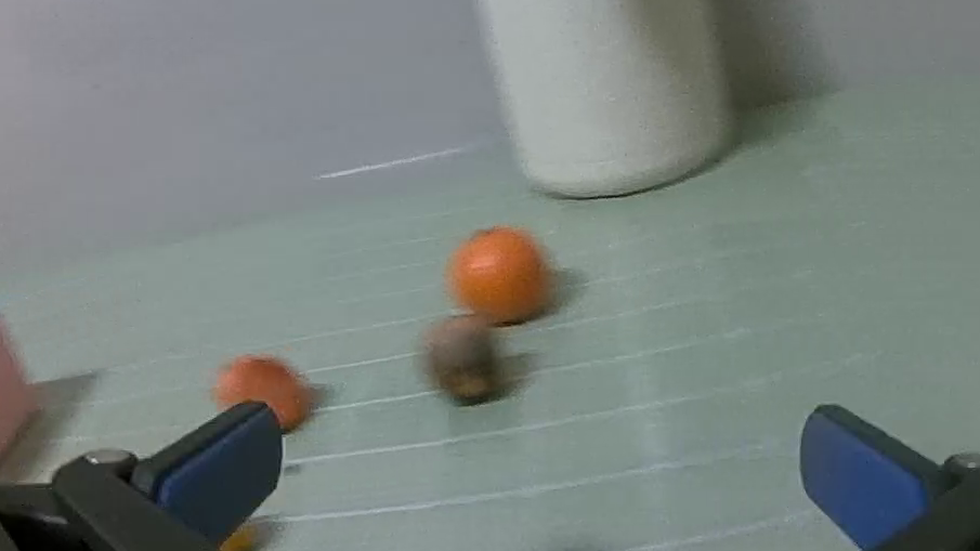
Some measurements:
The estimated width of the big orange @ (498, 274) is 44 millimetres.
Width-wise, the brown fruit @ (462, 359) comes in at 28 millimetres.
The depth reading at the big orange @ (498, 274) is 327 millimetres.
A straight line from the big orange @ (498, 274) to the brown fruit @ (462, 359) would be 56 millimetres long.
